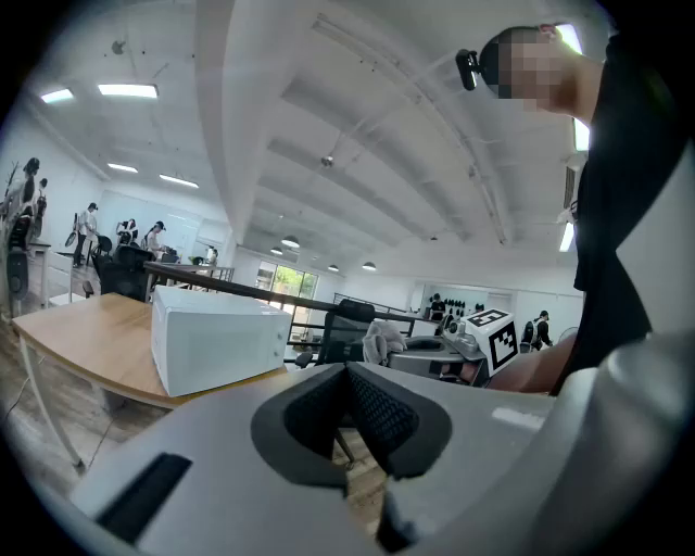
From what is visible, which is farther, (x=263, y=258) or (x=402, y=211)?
(x=263, y=258)

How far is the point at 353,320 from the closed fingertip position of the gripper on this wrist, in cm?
146.6

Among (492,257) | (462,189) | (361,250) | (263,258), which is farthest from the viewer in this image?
(361,250)

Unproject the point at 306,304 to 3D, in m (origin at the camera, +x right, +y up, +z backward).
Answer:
(-0.370, -0.219, -1.464)

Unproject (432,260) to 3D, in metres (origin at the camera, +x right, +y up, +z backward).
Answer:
(2.901, 0.701, -5.211)

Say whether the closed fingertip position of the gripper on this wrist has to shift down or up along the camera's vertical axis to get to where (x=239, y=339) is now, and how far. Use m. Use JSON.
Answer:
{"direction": "down", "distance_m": 0.137}

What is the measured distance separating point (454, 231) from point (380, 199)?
225.6cm

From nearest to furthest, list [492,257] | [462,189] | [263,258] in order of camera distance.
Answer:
[462,189] < [492,257] < [263,258]

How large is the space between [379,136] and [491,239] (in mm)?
4410

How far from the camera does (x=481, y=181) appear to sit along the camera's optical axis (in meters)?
2.061

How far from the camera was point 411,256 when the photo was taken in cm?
566.3

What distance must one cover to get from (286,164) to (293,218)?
2.503 m

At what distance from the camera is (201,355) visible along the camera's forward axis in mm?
344

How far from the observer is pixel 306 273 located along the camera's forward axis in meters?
5.865

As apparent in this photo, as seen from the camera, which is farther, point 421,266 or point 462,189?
point 421,266

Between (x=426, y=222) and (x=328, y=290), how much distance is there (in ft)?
12.918

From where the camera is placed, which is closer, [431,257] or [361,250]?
[431,257]

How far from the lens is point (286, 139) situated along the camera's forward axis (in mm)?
2584

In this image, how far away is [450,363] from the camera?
0.624ft

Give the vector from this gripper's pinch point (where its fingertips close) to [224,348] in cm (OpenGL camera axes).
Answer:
(-38.2, -15.2, -30.2)

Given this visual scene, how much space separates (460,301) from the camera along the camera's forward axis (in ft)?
17.096

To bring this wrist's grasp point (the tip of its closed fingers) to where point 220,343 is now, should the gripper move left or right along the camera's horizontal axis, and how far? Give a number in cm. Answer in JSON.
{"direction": "left", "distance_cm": 38.2}

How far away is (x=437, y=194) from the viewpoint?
3.197m

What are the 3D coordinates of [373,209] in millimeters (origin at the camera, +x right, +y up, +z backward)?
(728, 2041, -4431)

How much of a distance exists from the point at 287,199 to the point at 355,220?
224.0 centimetres

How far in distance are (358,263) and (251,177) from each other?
437.4 cm

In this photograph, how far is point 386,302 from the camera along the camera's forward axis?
5.701m
